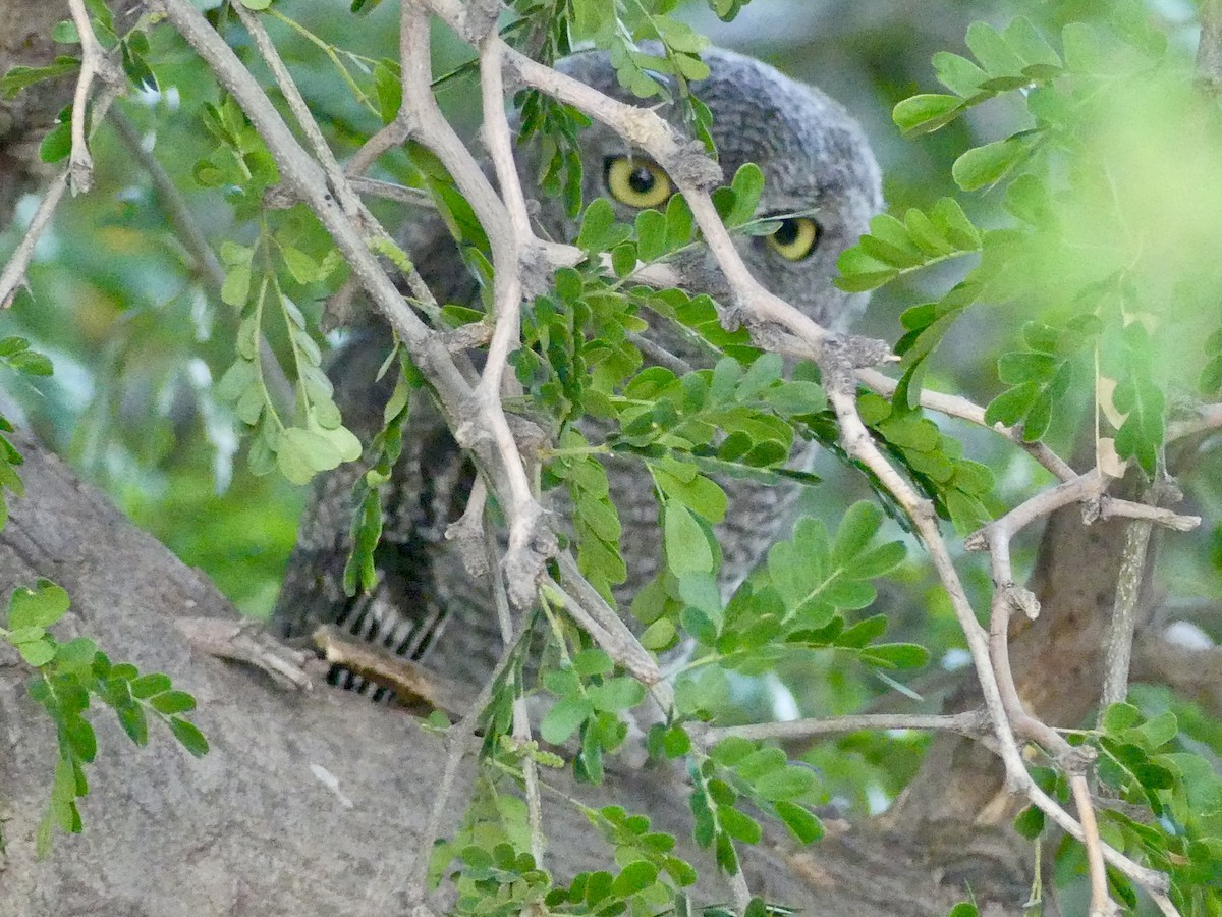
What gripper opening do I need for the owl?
9.9 centimetres

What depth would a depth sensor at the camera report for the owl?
40.3 centimetres

